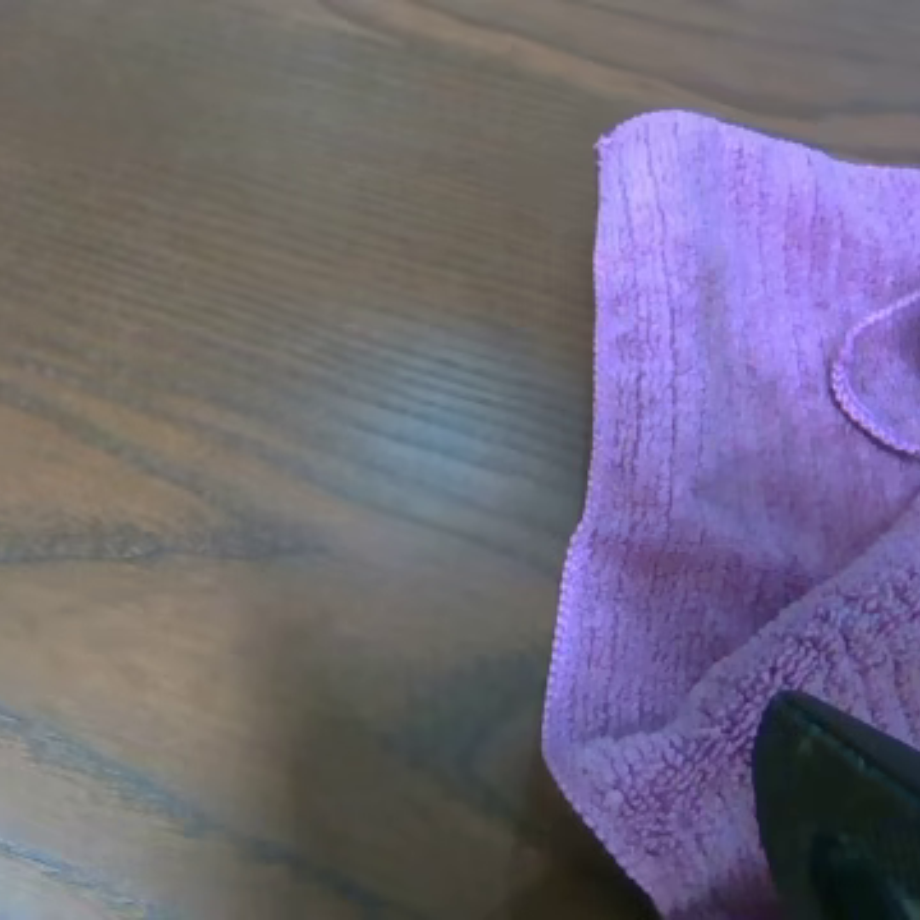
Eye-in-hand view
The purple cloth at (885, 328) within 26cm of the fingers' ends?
yes
